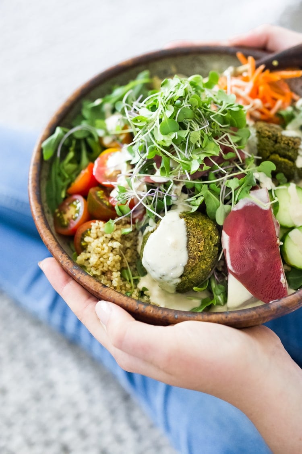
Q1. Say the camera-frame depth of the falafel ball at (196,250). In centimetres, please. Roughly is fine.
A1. 35 centimetres.

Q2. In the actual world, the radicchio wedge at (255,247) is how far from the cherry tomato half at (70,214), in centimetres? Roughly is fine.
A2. 13 centimetres.

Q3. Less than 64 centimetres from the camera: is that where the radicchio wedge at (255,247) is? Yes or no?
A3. Yes.

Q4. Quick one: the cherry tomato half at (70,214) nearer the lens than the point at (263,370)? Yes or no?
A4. No.

